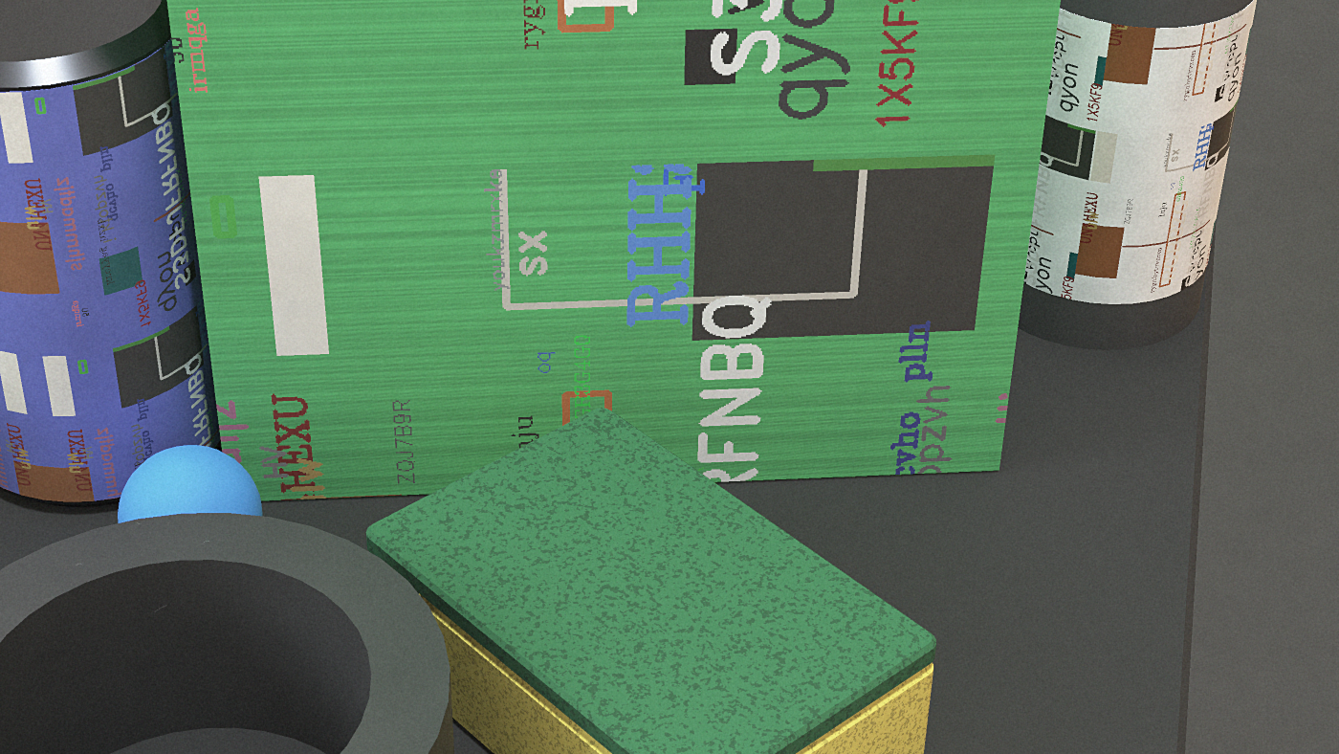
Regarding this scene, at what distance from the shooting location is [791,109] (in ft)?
1.677

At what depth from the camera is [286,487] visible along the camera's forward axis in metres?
0.561

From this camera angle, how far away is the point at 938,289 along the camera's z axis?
543mm

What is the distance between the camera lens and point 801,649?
0.472 metres

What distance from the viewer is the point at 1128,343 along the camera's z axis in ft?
2.040

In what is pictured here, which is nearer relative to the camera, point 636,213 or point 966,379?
point 636,213

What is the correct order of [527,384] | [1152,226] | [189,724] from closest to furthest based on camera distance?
[189,724] → [527,384] → [1152,226]

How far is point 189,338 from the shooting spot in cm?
54.8

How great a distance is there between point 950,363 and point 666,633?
0.121 meters

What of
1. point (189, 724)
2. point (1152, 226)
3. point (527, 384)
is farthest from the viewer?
point (1152, 226)

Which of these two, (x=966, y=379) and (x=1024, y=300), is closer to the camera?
(x=966, y=379)

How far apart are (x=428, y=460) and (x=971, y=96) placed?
158mm

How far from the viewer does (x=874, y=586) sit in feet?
1.781

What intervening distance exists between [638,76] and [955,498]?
0.460 ft

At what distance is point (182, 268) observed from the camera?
21.14 inches

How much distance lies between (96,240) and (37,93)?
0.129 feet

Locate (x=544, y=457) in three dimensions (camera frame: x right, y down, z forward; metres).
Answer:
(-0.028, 0.018, 0.521)

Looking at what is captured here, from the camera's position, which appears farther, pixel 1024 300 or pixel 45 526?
pixel 1024 300

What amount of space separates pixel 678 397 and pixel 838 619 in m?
0.095

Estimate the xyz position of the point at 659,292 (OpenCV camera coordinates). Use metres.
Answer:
(-0.002, -0.020, 0.537)

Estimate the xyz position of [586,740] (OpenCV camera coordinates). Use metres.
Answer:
(-0.017, 0.072, 0.460)

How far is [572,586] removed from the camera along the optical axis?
48.6cm
